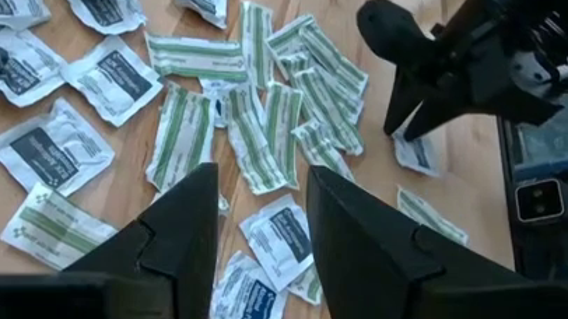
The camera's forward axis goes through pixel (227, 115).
<question>How is the green strip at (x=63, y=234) positioned relative to the camera? Give its x, y, z in centimeters, where the axes are x forward, y left, z up.</question>
<answer>(24.6, 8.9, -6.5)</answer>
